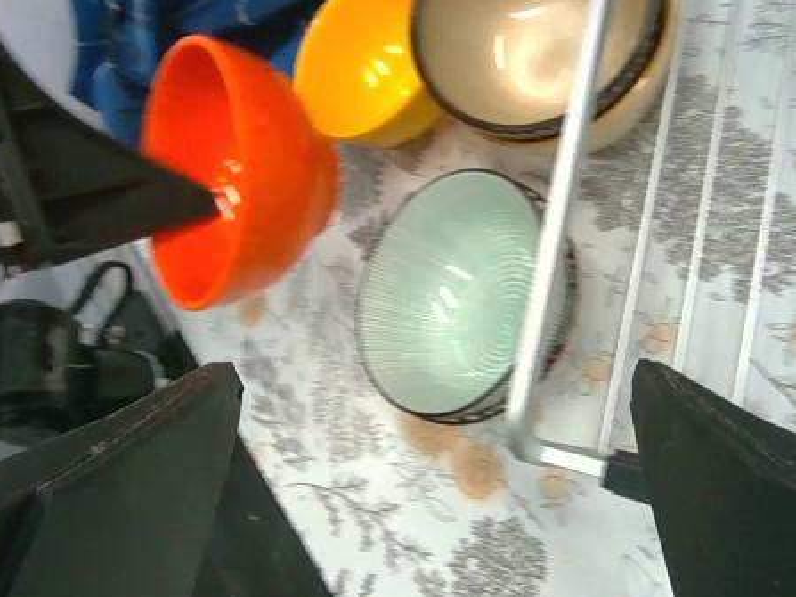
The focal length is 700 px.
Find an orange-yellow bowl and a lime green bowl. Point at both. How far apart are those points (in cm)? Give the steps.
Orange-yellow bowl: at (358, 84), depth ≈ 43.7 cm
Lime green bowl: at (449, 271), depth ≈ 34.7 cm
Offset across the image ≈ 13.2 cm
Depth offset = 43.7 - 34.7 = 9.0 cm
Straight-line distance = sqrt(offset across the image^2 + depth offset^2) = sqrt(13.2^2 + 9.0^2) = 16.0 cm
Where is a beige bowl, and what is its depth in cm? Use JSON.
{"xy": [501, 4], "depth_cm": 34.7}
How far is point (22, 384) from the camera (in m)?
0.402
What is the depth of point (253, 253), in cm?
26.2
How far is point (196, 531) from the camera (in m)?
0.123
